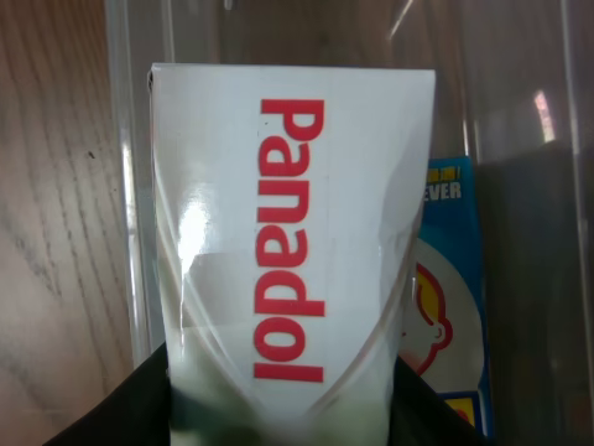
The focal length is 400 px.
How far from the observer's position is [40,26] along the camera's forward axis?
18.9 cm

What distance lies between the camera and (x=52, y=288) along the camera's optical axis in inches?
7.55

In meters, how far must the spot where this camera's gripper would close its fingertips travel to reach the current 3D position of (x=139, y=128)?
0.144

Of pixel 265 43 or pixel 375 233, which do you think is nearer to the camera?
pixel 375 233

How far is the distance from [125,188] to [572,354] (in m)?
0.226

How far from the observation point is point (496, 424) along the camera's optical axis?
19.4 centimetres

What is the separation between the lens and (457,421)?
6.1cm

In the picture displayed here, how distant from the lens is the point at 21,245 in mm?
191

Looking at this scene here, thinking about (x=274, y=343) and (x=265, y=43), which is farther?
(x=265, y=43)

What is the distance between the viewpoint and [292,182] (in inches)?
2.82

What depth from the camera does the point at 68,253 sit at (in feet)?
0.629

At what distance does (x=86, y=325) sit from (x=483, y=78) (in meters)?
0.224

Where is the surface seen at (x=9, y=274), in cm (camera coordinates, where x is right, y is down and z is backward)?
(-14.4, 2.6, -19.2)

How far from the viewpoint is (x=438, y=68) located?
0.191 metres

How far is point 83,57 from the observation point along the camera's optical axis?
0.623 ft

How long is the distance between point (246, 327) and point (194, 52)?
0.524ft

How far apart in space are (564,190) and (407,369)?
0.161 m

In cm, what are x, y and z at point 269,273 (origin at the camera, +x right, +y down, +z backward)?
(-0.5, 0.9, -7.2)

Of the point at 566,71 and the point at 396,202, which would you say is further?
the point at 566,71

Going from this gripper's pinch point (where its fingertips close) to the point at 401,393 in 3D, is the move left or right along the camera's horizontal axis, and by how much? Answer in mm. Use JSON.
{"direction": "right", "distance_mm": 23}

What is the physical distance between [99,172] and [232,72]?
14.7 centimetres

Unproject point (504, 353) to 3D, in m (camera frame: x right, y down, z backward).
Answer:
(0.097, 0.061, -0.193)

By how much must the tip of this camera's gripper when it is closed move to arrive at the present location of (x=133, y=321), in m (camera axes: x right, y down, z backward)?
(-0.075, 0.014, -0.098)

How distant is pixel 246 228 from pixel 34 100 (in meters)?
0.180

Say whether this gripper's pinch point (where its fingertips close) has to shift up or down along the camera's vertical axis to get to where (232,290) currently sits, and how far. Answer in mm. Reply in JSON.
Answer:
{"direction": "up", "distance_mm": 22}
